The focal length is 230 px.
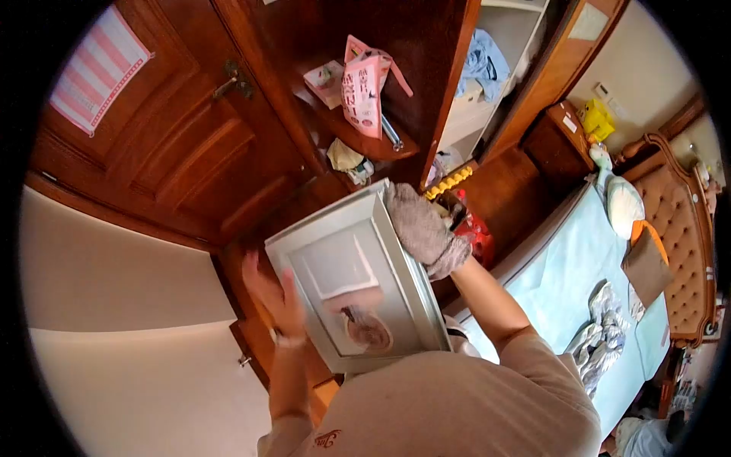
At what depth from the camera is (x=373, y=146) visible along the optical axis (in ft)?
2.376

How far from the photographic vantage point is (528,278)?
2.645ft

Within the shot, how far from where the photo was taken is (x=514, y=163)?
5.211 feet

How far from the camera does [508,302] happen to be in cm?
30.1

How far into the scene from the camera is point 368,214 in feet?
1.087

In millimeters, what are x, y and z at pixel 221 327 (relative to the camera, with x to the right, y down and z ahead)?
(-957, 516, 1135)

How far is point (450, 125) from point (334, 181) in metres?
0.990

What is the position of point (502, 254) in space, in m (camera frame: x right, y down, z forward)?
(0.693, 0.059, 1.152)

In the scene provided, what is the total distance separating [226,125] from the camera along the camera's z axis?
2.352 feet

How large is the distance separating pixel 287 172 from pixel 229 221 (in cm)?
54.0

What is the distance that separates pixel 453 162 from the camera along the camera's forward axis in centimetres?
138.4

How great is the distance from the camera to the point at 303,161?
1.267 meters

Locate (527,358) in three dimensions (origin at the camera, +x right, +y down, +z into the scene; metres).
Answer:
(0.194, 0.147, 0.226)

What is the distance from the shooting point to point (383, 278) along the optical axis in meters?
0.357

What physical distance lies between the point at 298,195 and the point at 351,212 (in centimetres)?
138.2

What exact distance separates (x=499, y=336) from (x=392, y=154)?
615mm

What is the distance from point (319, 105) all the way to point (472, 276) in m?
0.827

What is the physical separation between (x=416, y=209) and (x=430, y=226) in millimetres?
29
